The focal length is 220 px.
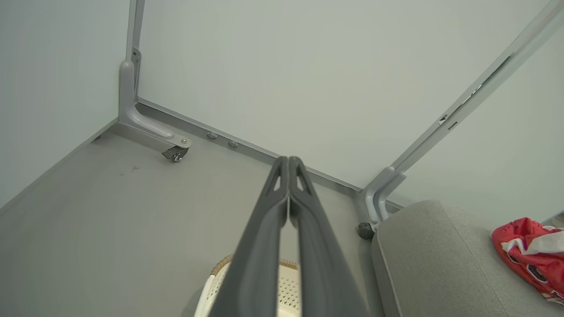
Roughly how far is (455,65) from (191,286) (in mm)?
883

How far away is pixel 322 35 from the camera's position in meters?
0.559

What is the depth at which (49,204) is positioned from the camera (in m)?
0.429

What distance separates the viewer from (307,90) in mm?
652

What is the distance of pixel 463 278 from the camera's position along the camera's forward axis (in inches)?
16.89

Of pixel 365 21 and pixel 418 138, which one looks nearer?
pixel 365 21

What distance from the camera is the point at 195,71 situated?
0.622m

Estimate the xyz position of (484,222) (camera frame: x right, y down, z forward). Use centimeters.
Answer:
(52.0, 18.3, 53.6)

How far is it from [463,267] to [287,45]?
0.663 m

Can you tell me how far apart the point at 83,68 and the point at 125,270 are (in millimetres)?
401

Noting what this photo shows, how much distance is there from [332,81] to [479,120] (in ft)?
1.713

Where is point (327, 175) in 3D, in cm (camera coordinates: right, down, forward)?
(17.7, 9.4, 85.9)

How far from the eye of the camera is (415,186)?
87.8cm

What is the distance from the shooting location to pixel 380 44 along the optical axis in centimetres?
57.0

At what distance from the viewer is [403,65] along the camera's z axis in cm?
60.1

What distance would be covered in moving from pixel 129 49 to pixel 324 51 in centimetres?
48.4

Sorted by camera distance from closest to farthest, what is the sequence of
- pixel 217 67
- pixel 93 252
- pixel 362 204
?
pixel 93 252 < pixel 217 67 < pixel 362 204

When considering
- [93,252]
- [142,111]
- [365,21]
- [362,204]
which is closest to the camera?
[93,252]

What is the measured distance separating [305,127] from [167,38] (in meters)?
0.472

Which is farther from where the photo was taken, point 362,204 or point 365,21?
point 362,204

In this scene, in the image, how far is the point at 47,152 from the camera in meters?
0.379

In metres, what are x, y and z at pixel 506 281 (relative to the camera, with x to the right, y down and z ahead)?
(0.452, 0.262, 0.405)

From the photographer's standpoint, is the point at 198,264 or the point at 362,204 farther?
the point at 362,204
